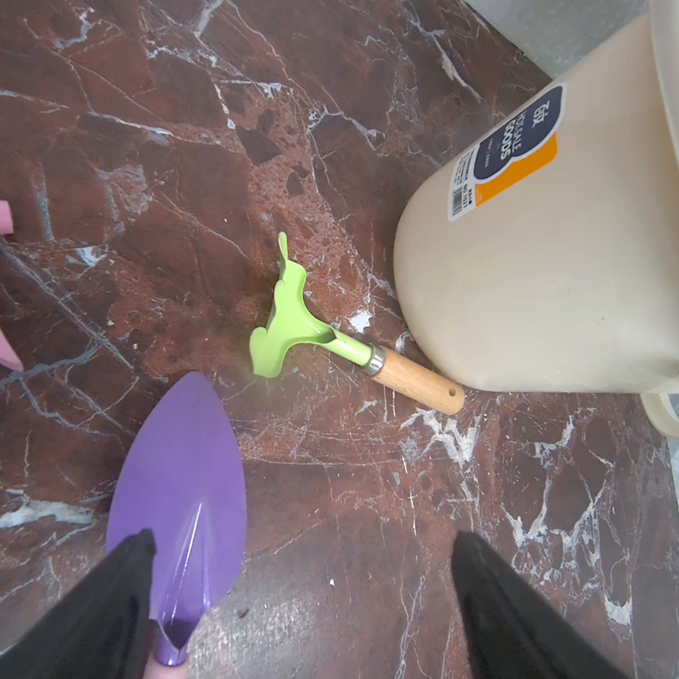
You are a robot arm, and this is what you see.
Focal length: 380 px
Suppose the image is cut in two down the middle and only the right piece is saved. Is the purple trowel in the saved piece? no
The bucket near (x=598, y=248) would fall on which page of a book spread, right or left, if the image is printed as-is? right
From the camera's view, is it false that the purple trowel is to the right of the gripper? yes
